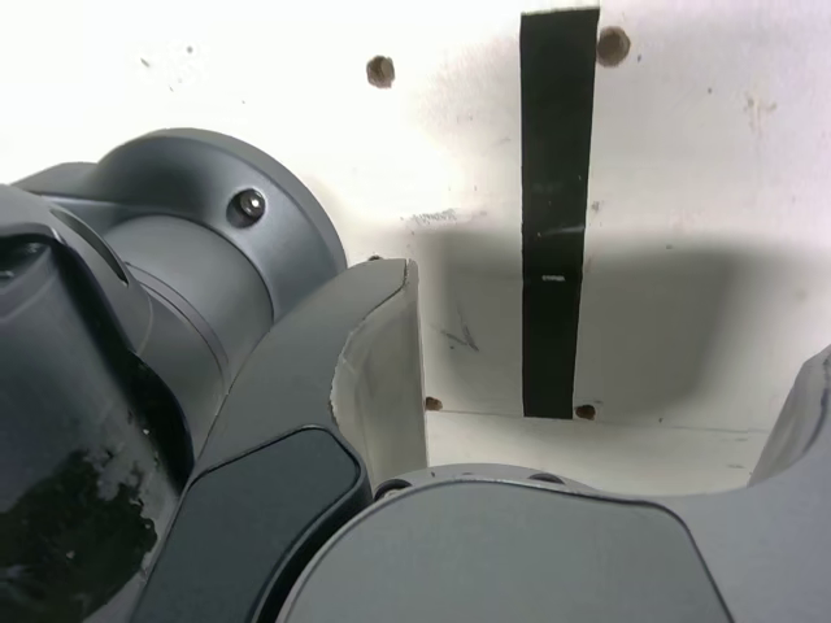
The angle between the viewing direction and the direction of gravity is 37 degrees.
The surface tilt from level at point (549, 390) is 1 degree.
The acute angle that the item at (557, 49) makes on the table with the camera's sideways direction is 83 degrees.
